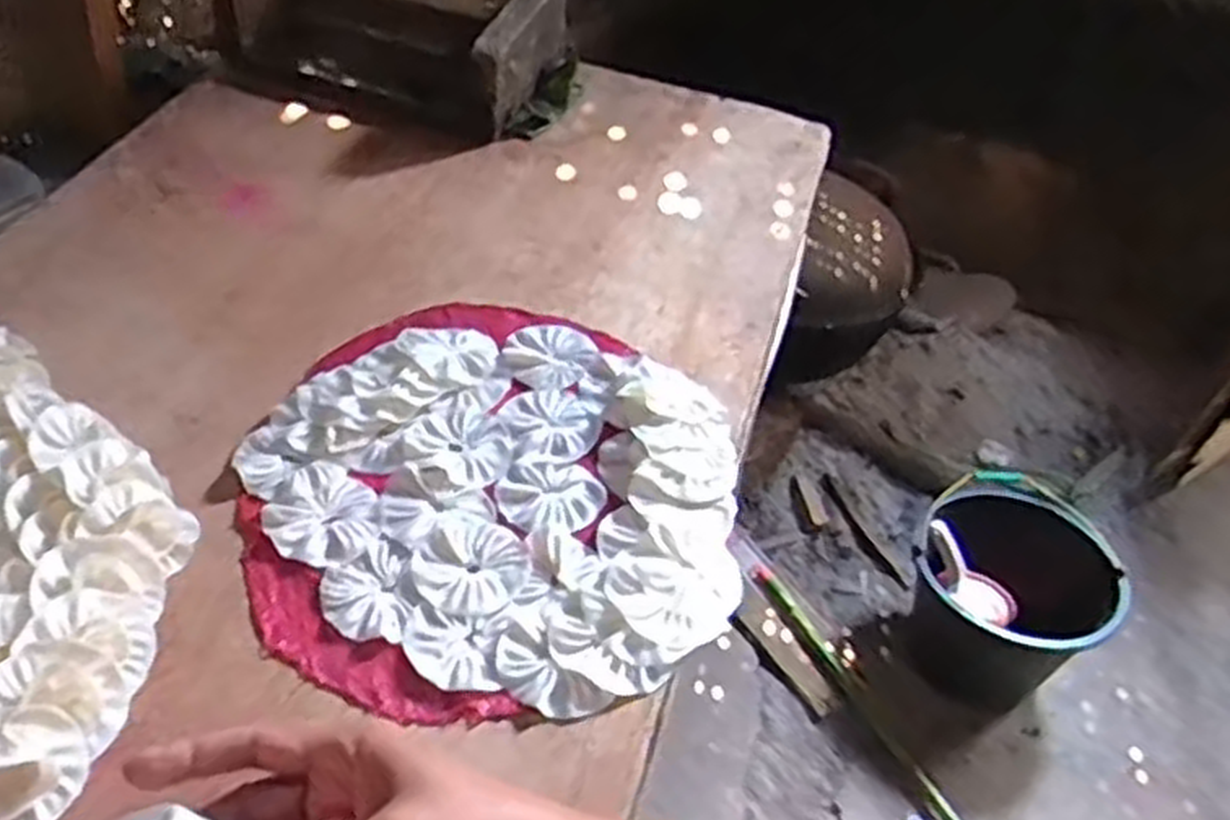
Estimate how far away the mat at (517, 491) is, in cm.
71.6
